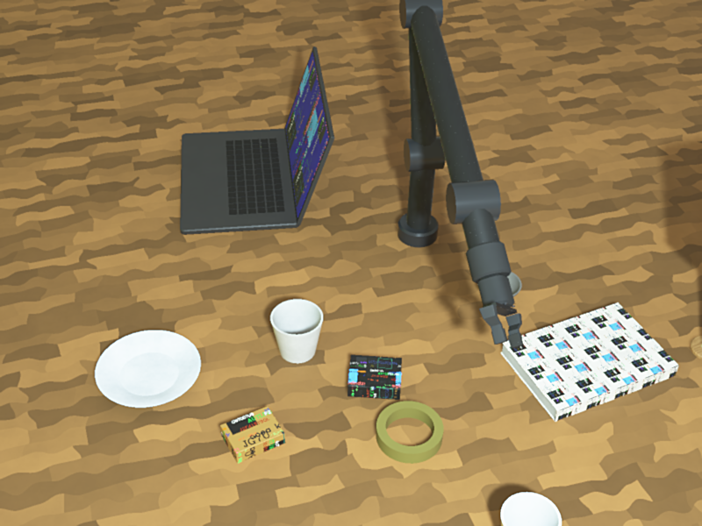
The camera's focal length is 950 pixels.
Find the distance between the cup seen at (297, 323) and the box seen at (375, 377). Report lengths in m. Return JSON. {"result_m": 0.18}
Say the depth of the cup seen at (297, 323). Report lengths in m. Return JSON. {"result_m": 1.64}
Of the two, the surface at (377, 156) and the plate seen at (147, 368), which one is farther back? Return JSON. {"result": "surface at (377, 156)"}
